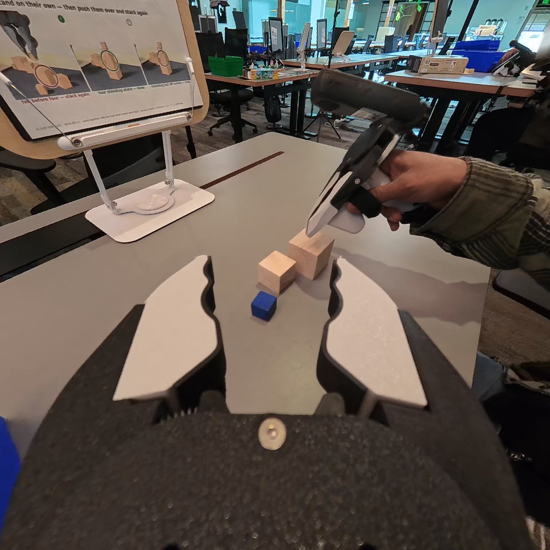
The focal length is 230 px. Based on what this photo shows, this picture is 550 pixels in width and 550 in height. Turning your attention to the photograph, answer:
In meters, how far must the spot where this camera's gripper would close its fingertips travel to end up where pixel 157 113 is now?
0.41

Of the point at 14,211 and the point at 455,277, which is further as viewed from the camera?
the point at 14,211

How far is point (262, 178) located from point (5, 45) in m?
0.44

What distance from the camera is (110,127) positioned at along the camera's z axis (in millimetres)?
347

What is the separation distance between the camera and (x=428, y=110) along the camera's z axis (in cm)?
24.6

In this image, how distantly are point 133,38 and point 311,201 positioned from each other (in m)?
0.39

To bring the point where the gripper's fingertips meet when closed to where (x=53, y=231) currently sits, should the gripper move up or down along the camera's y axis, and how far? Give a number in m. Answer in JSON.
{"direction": "up", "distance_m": 0.072}

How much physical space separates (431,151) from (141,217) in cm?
319.3

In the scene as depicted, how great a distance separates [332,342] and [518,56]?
241.4cm

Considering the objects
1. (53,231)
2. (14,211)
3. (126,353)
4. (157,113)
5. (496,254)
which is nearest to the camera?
(126,353)

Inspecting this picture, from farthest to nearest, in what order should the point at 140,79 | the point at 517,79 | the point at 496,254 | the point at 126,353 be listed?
1. the point at 517,79
2. the point at 140,79
3. the point at 496,254
4. the point at 126,353

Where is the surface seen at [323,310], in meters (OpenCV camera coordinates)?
(0.067, 0.049, 0.320)

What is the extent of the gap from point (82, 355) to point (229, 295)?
0.600 feet

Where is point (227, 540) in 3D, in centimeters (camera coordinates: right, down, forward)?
(-0.8, 4.2, 3.7)

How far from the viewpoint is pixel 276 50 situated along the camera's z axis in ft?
9.23

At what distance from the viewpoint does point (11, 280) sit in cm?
34.5

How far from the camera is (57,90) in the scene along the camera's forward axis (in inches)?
11.67

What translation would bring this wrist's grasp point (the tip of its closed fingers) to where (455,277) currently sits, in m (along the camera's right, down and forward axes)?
(0.290, 0.013, 0.226)

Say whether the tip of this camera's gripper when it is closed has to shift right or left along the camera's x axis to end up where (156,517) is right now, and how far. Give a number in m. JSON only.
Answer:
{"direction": "left", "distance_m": 0.019}

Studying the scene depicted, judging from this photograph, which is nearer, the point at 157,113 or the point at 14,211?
the point at 157,113

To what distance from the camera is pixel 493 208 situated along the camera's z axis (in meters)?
0.24

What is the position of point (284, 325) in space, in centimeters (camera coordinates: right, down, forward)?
(1.2, 6.6, 30.2)

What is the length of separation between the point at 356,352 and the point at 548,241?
316mm

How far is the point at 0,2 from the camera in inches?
9.68

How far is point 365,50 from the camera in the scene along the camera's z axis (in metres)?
4.19

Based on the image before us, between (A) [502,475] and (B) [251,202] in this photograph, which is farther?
(B) [251,202]

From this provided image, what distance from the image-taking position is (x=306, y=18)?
16.141 ft
